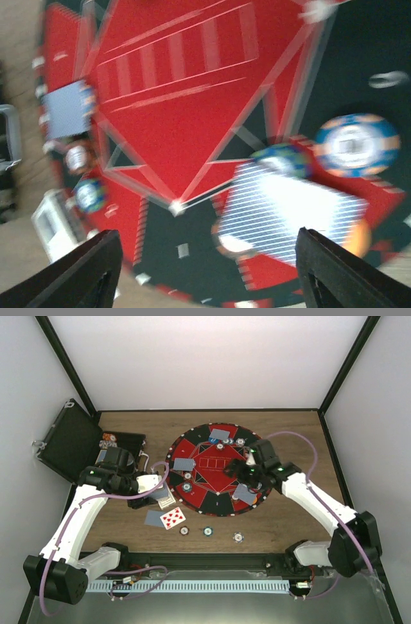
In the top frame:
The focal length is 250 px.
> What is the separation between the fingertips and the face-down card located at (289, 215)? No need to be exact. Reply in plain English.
Around 11 cm to the face-down card located at (289, 215).
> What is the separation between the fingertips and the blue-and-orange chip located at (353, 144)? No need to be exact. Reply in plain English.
Around 12 cm to the blue-and-orange chip located at (353, 144).
